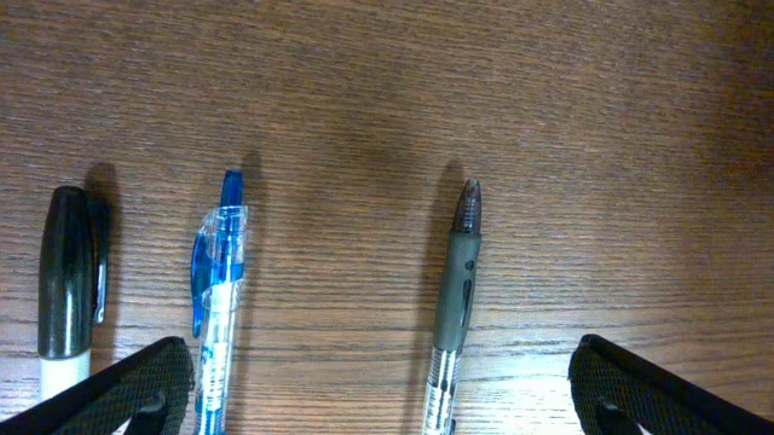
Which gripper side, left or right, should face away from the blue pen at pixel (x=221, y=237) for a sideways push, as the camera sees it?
Right
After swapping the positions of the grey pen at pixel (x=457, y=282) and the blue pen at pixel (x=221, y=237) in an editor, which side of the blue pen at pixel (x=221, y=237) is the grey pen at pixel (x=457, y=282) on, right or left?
Left
